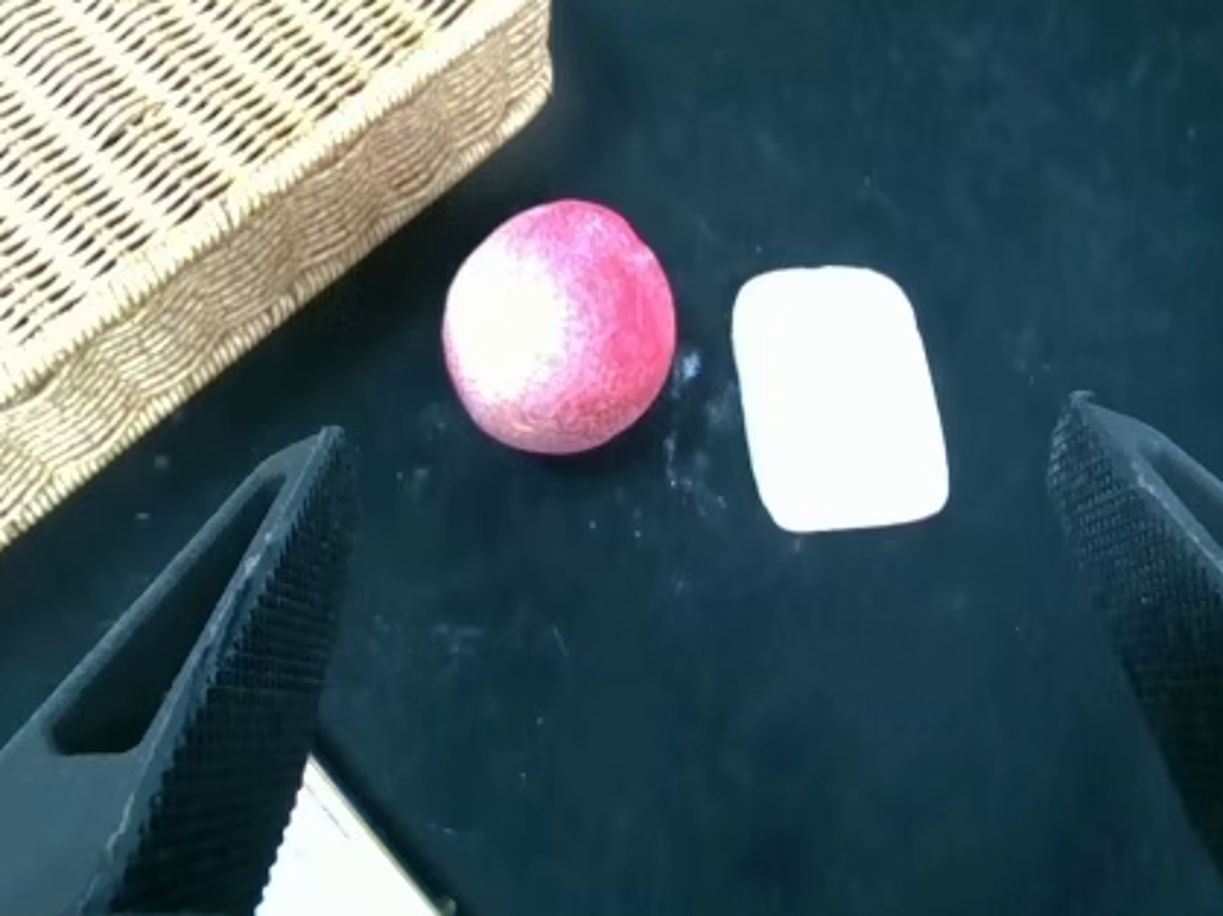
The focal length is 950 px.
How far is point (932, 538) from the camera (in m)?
0.314
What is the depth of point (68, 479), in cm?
27.8
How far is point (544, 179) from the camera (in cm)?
33.0
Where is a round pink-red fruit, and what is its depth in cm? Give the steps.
Position in the image: (558, 307)
Edge pixels: (558, 202), (558, 453)
Span in the image = 453 - 202 = 251 px
Actual span ≈ 7.0 cm
Distance from the camera = focal length * actual span / span in the image = 950 * 7.0 / 251 = 26.5 cm
